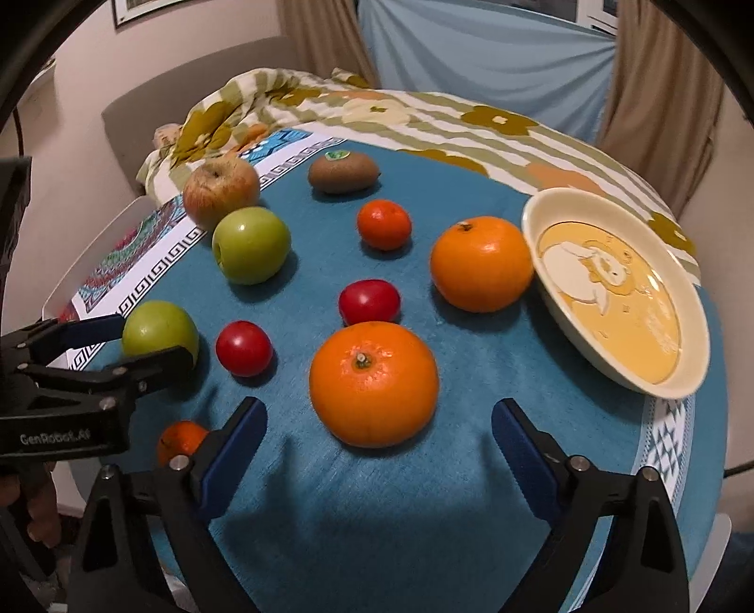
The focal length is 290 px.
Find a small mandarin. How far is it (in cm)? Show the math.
Pixel: (384, 223)
Edges: (356, 226), (412, 226)
Apparent span = 412 - 356 = 56 px
Real span ≈ 3.7 cm
Depth = focal length * real span / apparent span = 290 * 3.7 / 56 = 19.2 cm
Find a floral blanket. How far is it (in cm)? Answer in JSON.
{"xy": [377, 113], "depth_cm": 81.2}
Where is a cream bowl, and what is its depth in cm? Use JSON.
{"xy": [622, 288], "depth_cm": 17.4}
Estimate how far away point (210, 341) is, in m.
0.170
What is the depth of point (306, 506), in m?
0.117
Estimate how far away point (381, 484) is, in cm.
12.3
